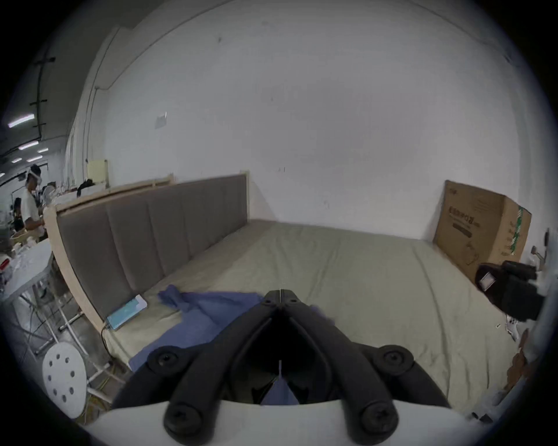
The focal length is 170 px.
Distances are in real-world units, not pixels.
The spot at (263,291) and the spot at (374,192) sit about 94 cm from each other.
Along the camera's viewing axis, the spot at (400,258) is 71 cm out.
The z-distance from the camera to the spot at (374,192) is 99 cm.
